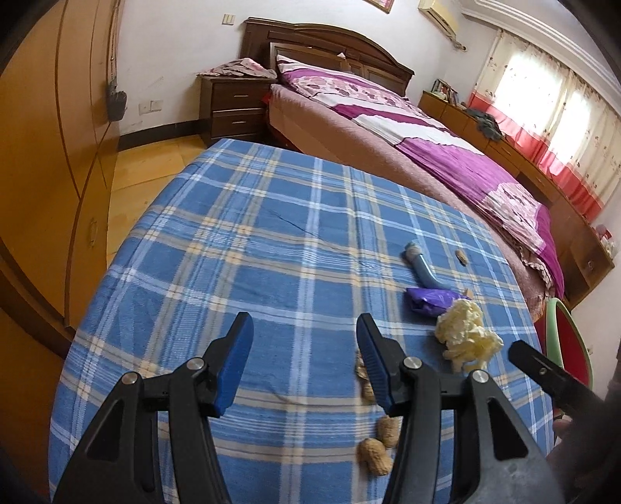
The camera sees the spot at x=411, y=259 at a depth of 10.0 in.
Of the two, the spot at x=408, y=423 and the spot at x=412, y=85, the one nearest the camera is the spot at x=408, y=423.
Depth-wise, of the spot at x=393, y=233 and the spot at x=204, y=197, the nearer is the spot at x=204, y=197.
